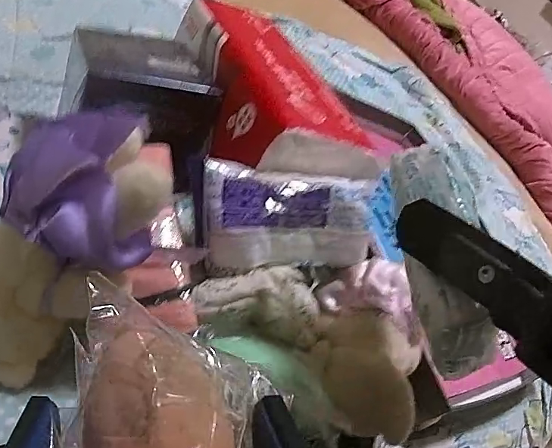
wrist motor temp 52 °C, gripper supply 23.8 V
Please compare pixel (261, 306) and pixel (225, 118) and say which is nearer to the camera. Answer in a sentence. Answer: Pixel (261, 306) is closer to the camera.
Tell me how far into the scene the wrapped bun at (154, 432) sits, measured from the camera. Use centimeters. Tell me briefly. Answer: 8.8 cm or so.
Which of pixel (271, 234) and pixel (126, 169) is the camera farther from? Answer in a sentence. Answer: I think pixel (271, 234).
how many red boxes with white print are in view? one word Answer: One
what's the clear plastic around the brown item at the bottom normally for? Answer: Wrapping and protecting what's inside
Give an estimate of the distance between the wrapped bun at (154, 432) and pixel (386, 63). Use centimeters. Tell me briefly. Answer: 80.6 cm
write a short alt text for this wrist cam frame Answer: A gripper hovers over a cluttered pile of soft toys, boxes and plastic-wrapped items on a patterned cloth.
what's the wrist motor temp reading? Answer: 52 °C
